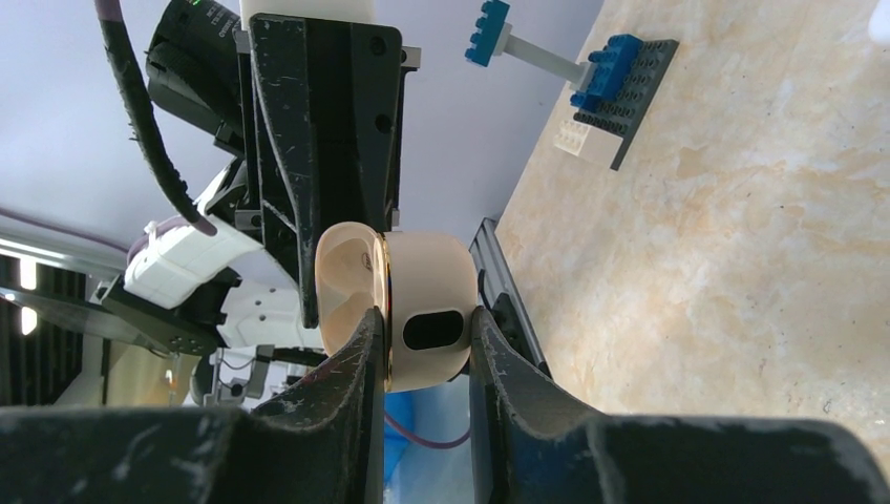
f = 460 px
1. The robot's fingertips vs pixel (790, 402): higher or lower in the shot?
Higher
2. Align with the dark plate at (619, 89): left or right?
Right
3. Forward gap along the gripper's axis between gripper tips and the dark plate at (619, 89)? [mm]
363mm
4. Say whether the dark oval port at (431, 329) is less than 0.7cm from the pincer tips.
Nope
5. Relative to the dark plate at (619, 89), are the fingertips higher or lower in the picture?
Lower
